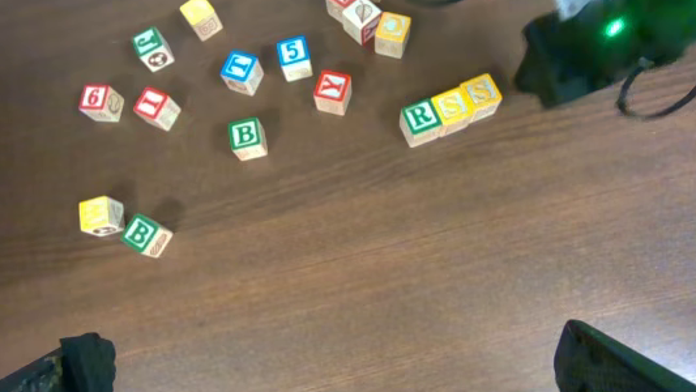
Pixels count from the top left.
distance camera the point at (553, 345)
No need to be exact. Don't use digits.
Thirty-seven centimetres
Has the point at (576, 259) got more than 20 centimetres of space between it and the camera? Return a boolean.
True
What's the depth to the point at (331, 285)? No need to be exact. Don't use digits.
Forty centimetres
